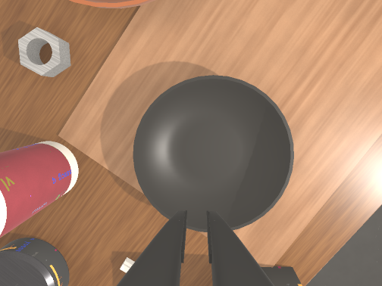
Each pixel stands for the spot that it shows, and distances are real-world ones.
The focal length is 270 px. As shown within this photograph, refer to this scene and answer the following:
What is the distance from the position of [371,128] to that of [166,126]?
0.205 m

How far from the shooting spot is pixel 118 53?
266 millimetres

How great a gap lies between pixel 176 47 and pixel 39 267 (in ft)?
0.841

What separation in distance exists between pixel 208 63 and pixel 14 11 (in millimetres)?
201

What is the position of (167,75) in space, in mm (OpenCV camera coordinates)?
(-23, -68, 266)

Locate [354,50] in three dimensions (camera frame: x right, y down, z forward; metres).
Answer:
(0.158, -0.090, 0.254)

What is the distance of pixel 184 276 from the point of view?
304mm

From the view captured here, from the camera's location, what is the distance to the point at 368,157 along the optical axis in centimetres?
27.2

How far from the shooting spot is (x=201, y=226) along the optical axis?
0.850 ft

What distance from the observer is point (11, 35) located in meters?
0.271

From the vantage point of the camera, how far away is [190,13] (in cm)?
25.6

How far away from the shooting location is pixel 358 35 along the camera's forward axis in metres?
0.251

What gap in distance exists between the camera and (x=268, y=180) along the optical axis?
261 mm
